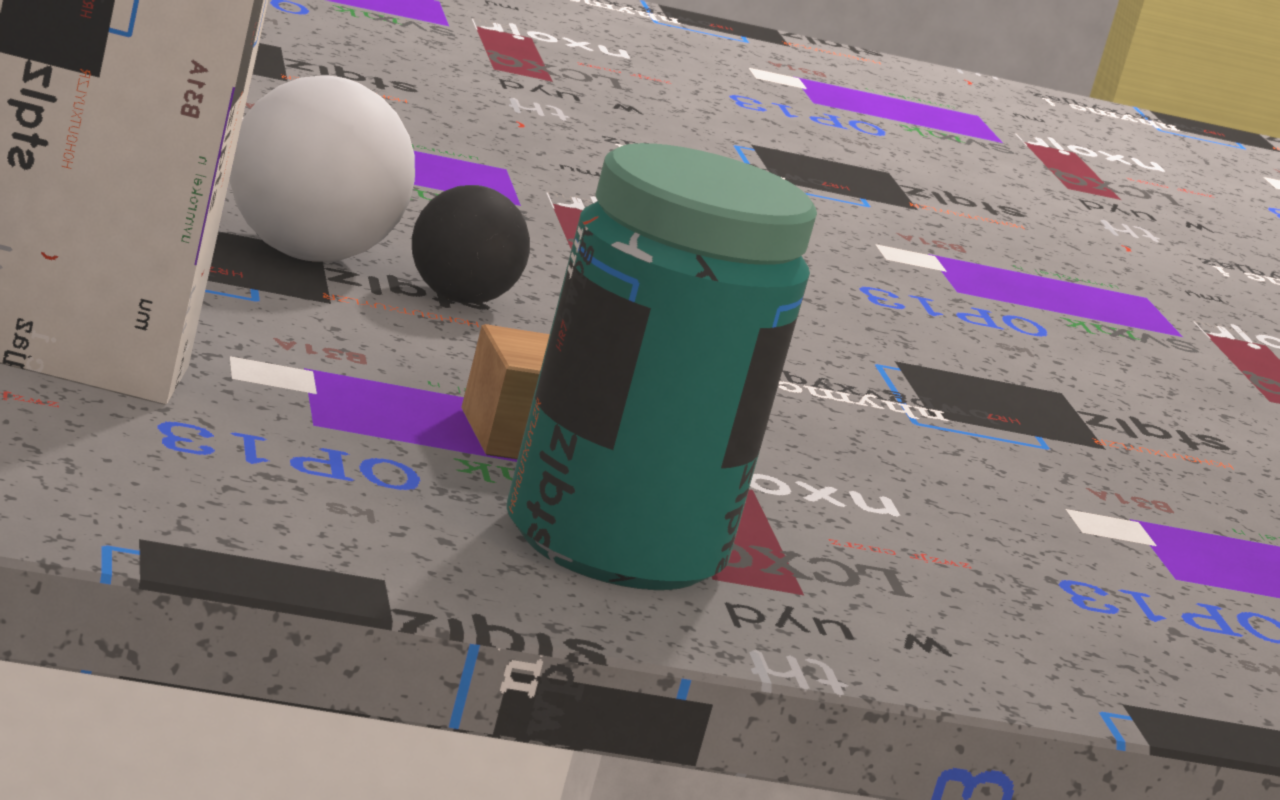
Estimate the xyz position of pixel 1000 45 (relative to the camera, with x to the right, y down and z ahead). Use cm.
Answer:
(49.4, -48.6, 428.8)

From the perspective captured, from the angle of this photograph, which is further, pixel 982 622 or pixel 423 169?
pixel 423 169

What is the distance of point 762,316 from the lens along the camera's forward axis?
2.925 ft

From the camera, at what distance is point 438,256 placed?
1109mm

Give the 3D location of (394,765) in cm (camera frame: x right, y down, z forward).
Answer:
(-19.1, 28.5, 243.4)

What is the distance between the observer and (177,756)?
2358 mm

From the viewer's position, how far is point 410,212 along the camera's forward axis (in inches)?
48.15

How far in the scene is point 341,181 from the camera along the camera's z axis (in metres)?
1.096

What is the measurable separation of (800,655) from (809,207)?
0.129 metres

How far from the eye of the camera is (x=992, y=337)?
4.148 ft

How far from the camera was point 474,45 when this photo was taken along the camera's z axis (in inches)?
59.73

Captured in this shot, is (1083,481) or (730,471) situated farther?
(1083,481)

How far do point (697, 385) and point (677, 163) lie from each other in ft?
0.224

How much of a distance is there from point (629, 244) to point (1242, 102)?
78.34 inches

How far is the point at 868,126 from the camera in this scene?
5.142 feet

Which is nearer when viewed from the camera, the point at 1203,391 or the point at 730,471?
the point at 730,471

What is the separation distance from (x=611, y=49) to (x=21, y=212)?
675 millimetres
